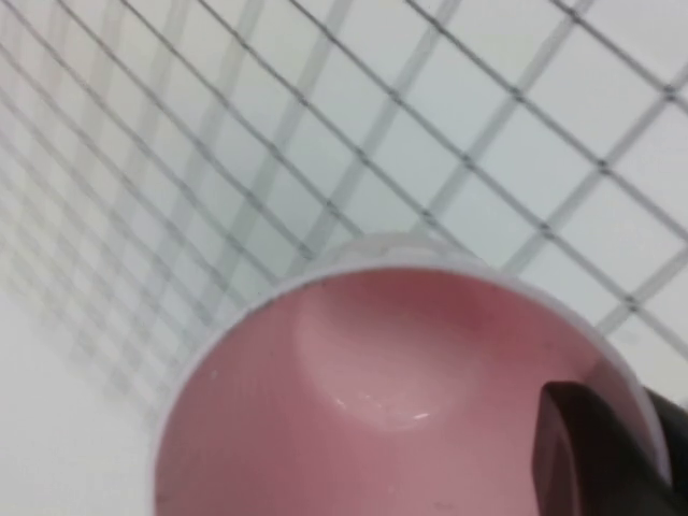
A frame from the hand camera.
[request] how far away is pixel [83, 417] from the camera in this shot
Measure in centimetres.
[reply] 52.5 centimetres
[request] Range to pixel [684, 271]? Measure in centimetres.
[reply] 26.7 centimetres
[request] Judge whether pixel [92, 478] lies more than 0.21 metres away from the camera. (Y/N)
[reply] Y
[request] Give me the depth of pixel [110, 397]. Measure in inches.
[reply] 21.0 inches
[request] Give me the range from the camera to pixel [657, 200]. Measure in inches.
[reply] 10.4 inches
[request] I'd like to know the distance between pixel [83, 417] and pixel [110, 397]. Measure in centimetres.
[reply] 2.5 centimetres
